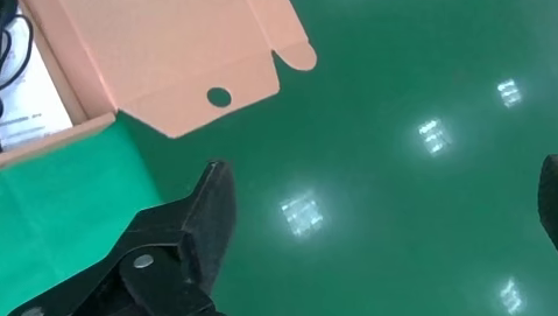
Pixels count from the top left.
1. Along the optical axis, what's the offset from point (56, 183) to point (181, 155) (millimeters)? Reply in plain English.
Point (181, 155) sits 71 millimetres further back.
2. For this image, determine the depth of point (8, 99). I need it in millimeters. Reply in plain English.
458 millimetres.
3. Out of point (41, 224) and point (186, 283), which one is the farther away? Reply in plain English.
My answer is point (41, 224).
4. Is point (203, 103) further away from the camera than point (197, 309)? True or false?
True
